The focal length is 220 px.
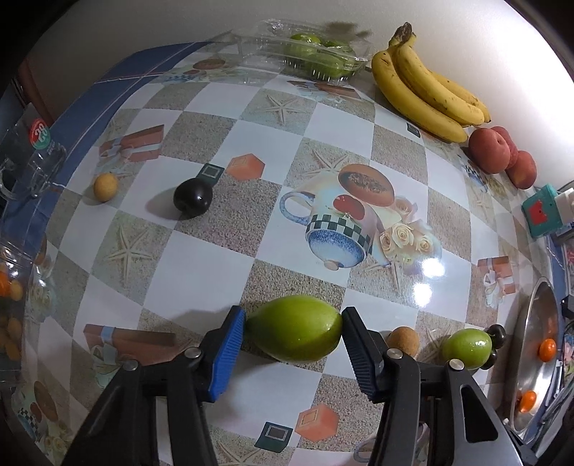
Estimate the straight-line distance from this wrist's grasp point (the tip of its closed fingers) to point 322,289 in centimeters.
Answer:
2.9

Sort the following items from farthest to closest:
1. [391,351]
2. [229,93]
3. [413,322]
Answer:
[229,93] > [413,322] > [391,351]

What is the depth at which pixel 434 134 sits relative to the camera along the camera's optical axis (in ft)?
0.717

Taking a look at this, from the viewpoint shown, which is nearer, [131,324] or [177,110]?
[131,324]

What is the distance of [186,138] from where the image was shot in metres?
0.171

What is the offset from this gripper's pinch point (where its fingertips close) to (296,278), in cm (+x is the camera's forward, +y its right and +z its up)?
(1.7, 0.4, 1.7)

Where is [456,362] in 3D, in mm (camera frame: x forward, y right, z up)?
(62, 67, -44)

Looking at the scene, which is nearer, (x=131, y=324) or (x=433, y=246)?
(x=131, y=324)

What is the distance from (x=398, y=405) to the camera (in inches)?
1.92

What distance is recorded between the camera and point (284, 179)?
0.168 metres

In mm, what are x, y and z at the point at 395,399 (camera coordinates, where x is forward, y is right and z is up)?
(52, 33, -45)

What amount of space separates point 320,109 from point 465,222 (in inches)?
7.79

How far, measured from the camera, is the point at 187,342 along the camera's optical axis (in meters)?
0.125

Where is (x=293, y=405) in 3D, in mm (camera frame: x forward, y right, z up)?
(121, 2, -101)

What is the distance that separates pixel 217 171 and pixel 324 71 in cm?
19.8

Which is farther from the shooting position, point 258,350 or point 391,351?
point 258,350

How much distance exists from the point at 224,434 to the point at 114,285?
0.135 metres

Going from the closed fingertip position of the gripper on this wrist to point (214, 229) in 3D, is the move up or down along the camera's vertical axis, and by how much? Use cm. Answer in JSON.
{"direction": "up", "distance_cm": 5.1}

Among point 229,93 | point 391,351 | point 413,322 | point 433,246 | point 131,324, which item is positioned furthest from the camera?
point 229,93

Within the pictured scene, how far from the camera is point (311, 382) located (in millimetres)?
127

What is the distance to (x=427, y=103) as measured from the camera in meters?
0.197

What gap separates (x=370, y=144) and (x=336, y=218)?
97 mm

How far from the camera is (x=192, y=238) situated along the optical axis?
14.7 cm

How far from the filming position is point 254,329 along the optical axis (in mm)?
114

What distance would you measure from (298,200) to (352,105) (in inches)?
6.14

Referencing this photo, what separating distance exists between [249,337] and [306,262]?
63 mm

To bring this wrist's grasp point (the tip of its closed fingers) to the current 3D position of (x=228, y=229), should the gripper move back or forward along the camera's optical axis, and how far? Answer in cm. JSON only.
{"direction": "forward", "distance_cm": 2.1}
